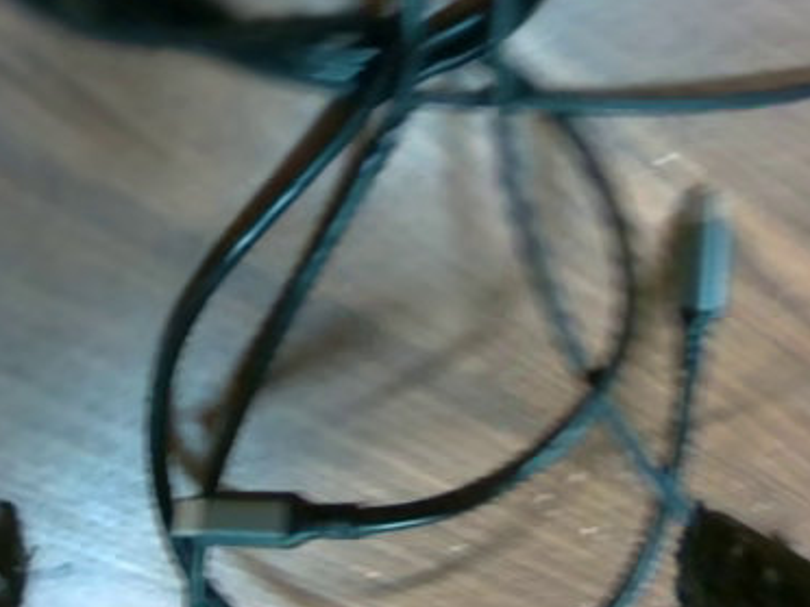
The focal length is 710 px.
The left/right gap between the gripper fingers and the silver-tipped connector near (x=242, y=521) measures three centimetres left.
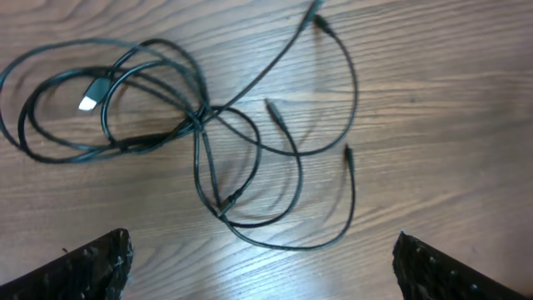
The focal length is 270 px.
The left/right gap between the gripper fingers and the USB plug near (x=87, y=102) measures nineteen centimetres left.
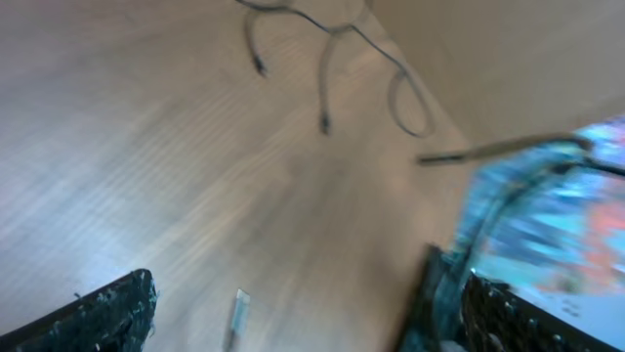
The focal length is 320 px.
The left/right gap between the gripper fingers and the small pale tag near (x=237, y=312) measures nine centimetres left.
